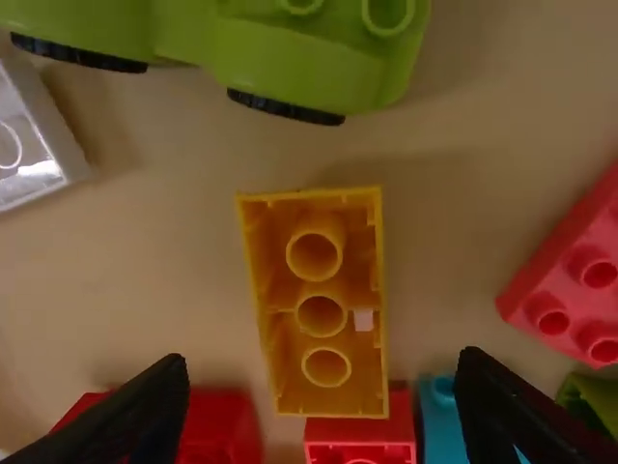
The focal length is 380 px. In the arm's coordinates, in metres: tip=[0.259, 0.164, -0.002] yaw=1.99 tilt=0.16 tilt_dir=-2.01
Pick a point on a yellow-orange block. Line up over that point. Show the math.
Yellow-orange block: at (321, 303)
Spot straight below the gripper: (321, 356)
Error right in the image: about 0.000 m
Error up in the image: about 0.014 m
Image right, in the arm's axes = (cos(yaw), sin(yaw)) = (cos(1.99), sin(1.99)) = (-0.407, 0.913)
Image up, in the arm's axes = (-sin(yaw), cos(yaw)) = (-0.913, -0.407)
Move = error right * image right + error up * image up = 0.000 * (-0.407, 0.913) + 0.014 * (-0.913, -0.407) = (-0.013, -0.006) m
New position = tip + move = (0.259, 0.164) + (-0.013, -0.006) = (0.246, 0.158) m
Length of the move = sqrt((-0.013)^2 + (-0.006)^2) = 0.014 m
Already lined up (within 0.02 m)? 0.014 < 0.02, so yes
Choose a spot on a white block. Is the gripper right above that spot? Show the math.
White block: at (34, 145)
Spot straight below the gripper: (321, 356)
Error right in the image: about -0.081 m
Error up in the image: about 0.055 m
Image right, in the arm's axes = (cos(yaw), sin(yaw)) = (cos(1.99), sin(1.99)) = (-0.407, 0.913)
Image up, in the arm's axes = (-sin(yaw), cos(yaw)) = (-0.913, -0.407)
Move = error right * image right + error up * image up = -0.081 * (-0.407, 0.913) + 0.055 * (-0.913, -0.407) = (-0.017, -0.096) m
New position = tip + move = (0.259, 0.164) + (-0.017, -0.096) = (0.242, 0.068) m
Length of the move = sqrt((-0.017)^2 + (-0.096)^2) = 0.097 m
Lined up (within 0.02 m)? 0.097 >= 0.02, so no
